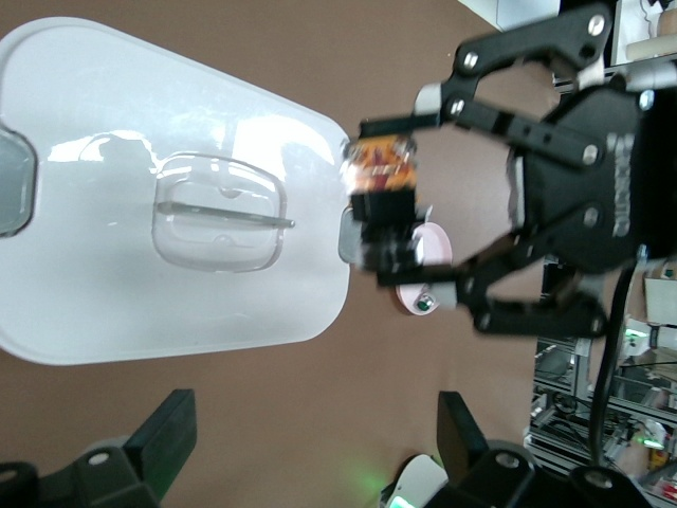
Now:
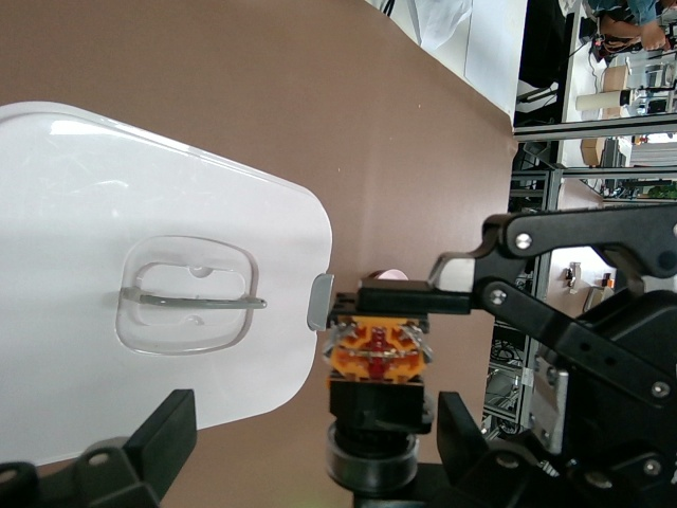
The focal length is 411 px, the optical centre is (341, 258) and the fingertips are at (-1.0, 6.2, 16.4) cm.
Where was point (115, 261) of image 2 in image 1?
[148, 174]
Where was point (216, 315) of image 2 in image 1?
[247, 237]
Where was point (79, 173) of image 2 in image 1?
[109, 85]
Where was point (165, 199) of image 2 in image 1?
[191, 118]
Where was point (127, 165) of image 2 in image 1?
[153, 81]
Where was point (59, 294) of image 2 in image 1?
[98, 201]
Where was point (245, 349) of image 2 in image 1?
[279, 273]
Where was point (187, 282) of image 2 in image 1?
[217, 200]
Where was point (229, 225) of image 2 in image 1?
[254, 149]
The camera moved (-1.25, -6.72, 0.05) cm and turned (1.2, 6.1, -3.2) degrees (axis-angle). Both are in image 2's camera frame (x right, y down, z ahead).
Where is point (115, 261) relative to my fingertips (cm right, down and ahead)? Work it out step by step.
In image 1: (148, 174)
Lens distortion: small
Without the rotation = (148, 174) rotated by (-1.2, -6.1, 3.2) degrees = (98, 166)
Shift in y = 166 - 261 = -95 px
Pixels from centre = 166 - 258 = -92 px
Depth = (focal length × move down - pixels from centre × move ahead) / shift = (411 × (-6.72) - (-92) × 0.05) / (-95) = (-2761.92 - (-4.6)) / (-95) = -2757.32 / (-95) = 29.0 cm
Right of the camera = (x - centre x) × depth / focal length = (115 - 341) × 29.0 / 411 = -15.9 cm
Down from the camera = (y - centre y) × depth / focal length = (261 - 258) × 29.0 / 411 = 0.2 cm
From the fingertips = (right, down, depth) - fingertips = (-15.9, 0.2, 29.0) - (-1.0, 6.2, 16.4) = (-14.9, -6.0, 12.6) cm
Is that point where the fingertips would close? no
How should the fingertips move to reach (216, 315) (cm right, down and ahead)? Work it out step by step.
In image 1: (247, 237)
Lens distortion: small
Without the rotation = (247, 237) rotated by (-1.2, -6.1, 3.2) degrees = (201, 239)
Shift in y = 239 - 315 = -76 px
Pixels from centre = 239 - 258 = -19 px
Depth = (focal length × move down - pixels from centre × move ahead) / shift = (411 × (-6.72) - (-19) × 0.05) / (-76) = (-2761.92 - (-0.95)) / (-76) = -2760.97 / (-76) = 36.3 cm
Right of the camera = (x - centre x) × depth / focal length = (216 - 341) × 36.3 / 411 = -11.0 cm
Down from the camera = (y - centre y) × depth / focal length = (315 - 258) × 36.3 / 411 = 5.0 cm
From the fingertips = (right, down, depth) - fingertips = (-11.0, 5.0, 36.3) - (-1.0, 6.2, 16.4) = (-10.0, -1.2, 19.9) cm
Is that point where the fingertips would close? no
